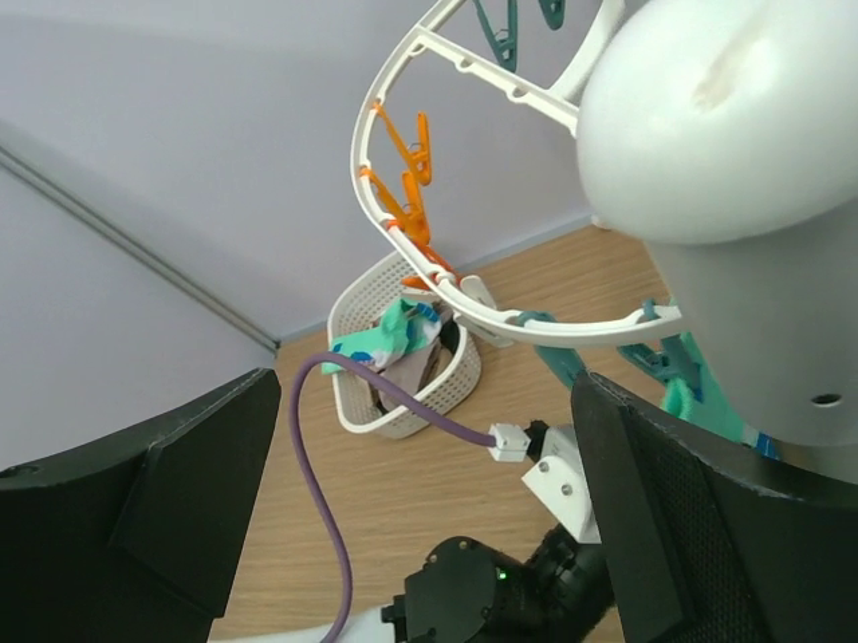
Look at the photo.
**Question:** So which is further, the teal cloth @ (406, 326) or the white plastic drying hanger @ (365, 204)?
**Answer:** teal cloth

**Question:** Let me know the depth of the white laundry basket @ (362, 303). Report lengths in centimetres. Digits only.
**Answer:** 100.2

